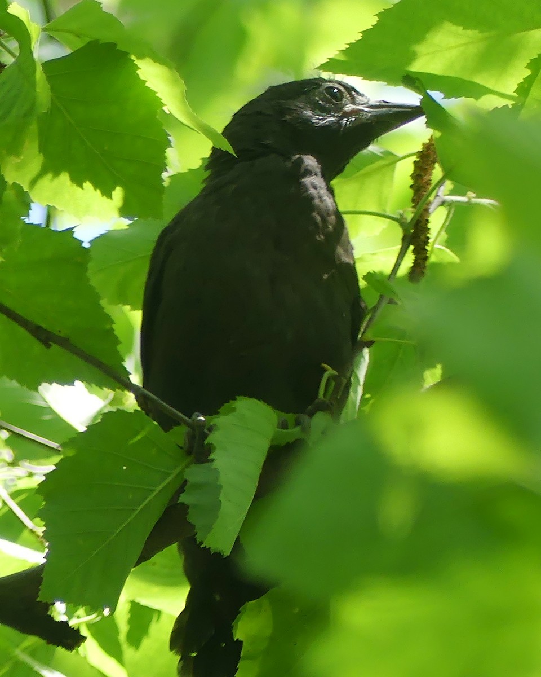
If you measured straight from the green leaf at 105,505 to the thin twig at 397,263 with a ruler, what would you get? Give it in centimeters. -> about 12.6 cm
